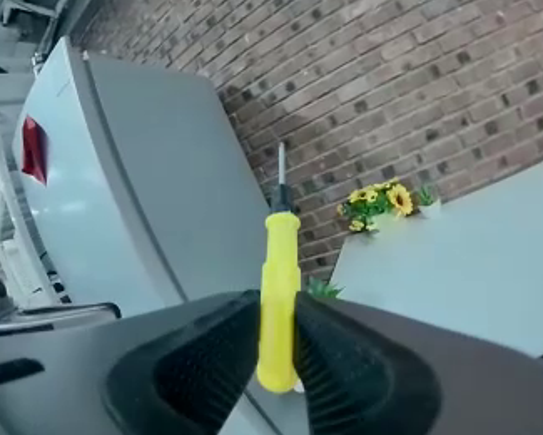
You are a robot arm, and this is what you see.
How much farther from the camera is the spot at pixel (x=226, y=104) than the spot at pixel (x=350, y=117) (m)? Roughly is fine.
That's about 0.15 metres.
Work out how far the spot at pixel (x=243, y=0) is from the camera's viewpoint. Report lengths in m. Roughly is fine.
Estimated at 0.72 metres.
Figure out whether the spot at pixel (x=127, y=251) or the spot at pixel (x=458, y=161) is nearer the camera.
Pretty sure it's the spot at pixel (x=127, y=251).
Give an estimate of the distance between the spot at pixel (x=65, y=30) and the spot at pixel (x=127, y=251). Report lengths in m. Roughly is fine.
Best guess: 1.86 metres.
